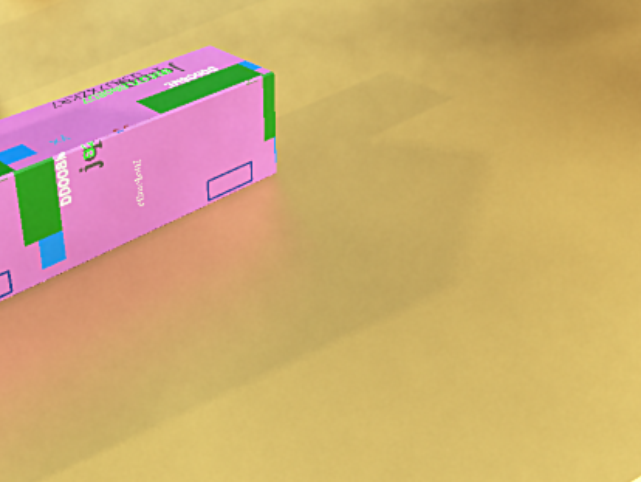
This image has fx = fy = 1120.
If you measured straight from the point at x=510, y=475 to the point at x=511, y=465 with a ruler, what would you get? Reply in plain English. The point at x=511, y=465 lies at a distance from the point at x=510, y=475 of about 0.4 cm.
How far is the box at x=6, y=206 from me, looking through this camera? Reply in plain English. Measured from the camera, the box at x=6, y=206 is 36.5 cm away.
If you measured from the camera, would the point at x=215, y=192 or the point at x=511, y=465 be closer? Reply in plain English. Between the point at x=215, y=192 and the point at x=511, y=465, the lens is nearest to the point at x=511, y=465.
dist the box at x=6, y=206 to the point at x=215, y=192? Reply in plain English. Measured point to point, the box at x=6, y=206 and the point at x=215, y=192 are 9.2 cm apart.
I want to know how far the point at x=510, y=475 is from the camera. Reply in plain English. In this image, the depth of the point at x=510, y=475 is roughly 31.2 cm.
Give me the depth of the point at x=171, y=107. Reply in plain English. The depth at the point at x=171, y=107 is 40.3 cm.
